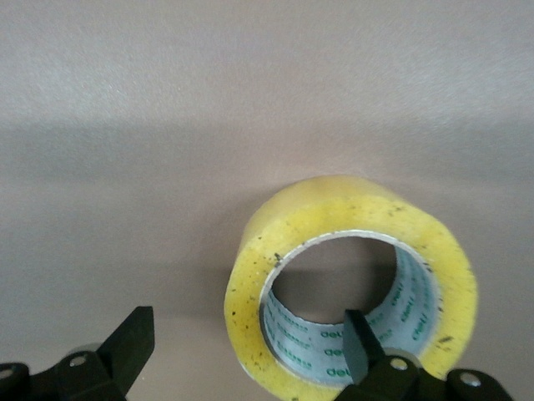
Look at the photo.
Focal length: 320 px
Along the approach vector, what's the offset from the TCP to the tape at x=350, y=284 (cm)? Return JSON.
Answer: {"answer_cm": 2.6}
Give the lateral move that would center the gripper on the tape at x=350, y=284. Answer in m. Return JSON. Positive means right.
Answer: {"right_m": 0.058}
